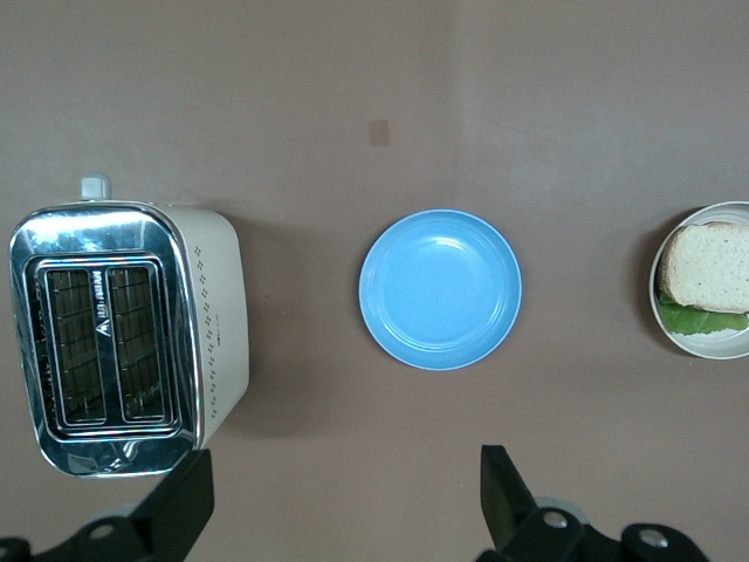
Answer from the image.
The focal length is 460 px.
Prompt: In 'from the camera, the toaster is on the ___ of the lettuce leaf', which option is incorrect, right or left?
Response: Right

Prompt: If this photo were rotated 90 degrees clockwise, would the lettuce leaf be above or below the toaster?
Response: Below

